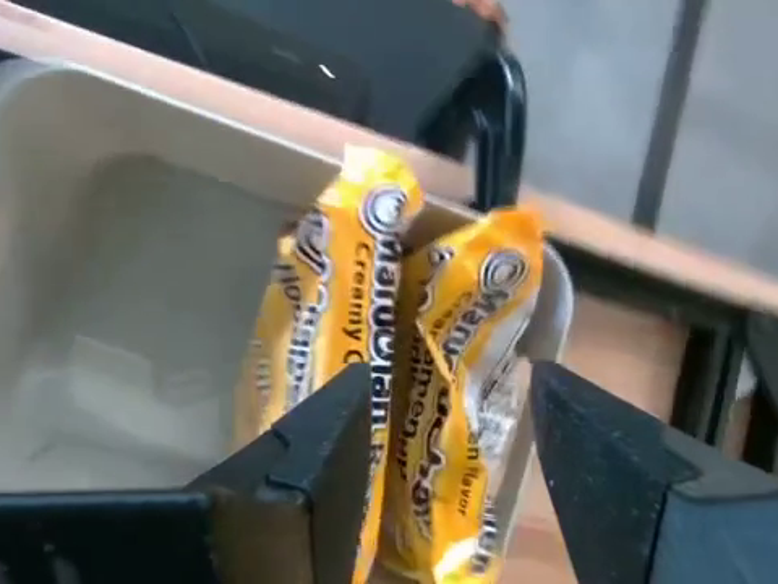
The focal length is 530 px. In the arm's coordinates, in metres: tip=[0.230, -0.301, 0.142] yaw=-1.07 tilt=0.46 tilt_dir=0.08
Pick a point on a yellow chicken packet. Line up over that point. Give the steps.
Yellow chicken packet: at (326, 325)
Where the gripper would land: (406, 365)
Gap right in the picture ≈ -0.026 m
Gap up in the picture ≈ 0.013 m
Picture right, in the arm's axes = (cos(yaw), sin(yaw)) = (cos(-1.07), sin(-1.07)) = (0.480, -0.877)
Picture up, in the arm's axes = (-sin(yaw), cos(yaw)) = (0.877, 0.480)
Move = gap right · picture right + gap up · picture up = -0.026 · (0.480, -0.877) + 0.013 · (0.877, 0.480) = (-0.001, 0.029) m
Target = tip + move = (0.230, -0.301) + (-0.001, 0.029) = (0.229, -0.272) m
Length of the move = √((-0.001)² + 0.029²) = 0.029 m
Lined up before the move (within 0.02 m)? 0.029 ≥ 0.02, so no
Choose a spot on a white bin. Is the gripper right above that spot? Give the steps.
White bin: at (73, 278)
Where the gripper would land: (406, 365)
Gap right in the picture ≈ -0.130 m
Gap up in the picture ≈ 0.033 m
Picture right, in the arm's axes = (cos(yaw), sin(yaw)) = (cos(-1.07), sin(-1.07)) = (0.480, -0.877)
Picture up, in the arm's axes = (-sin(yaw), cos(yaw)) = (0.877, 0.480)
Move = gap right · picture right + gap up · picture up = -0.130 · (0.480, -0.877) + 0.033 · (0.877, 0.480) = (-0.033, 0.130) m
Target = tip + move = (0.230, -0.301) + (-0.033, 0.130) = (0.197, -0.171) m
Length of the move = √((-0.033)² + 0.130²) = 0.134 m
Lined up (within 0.02 m)? 0.134 ≥ 0.02, so no
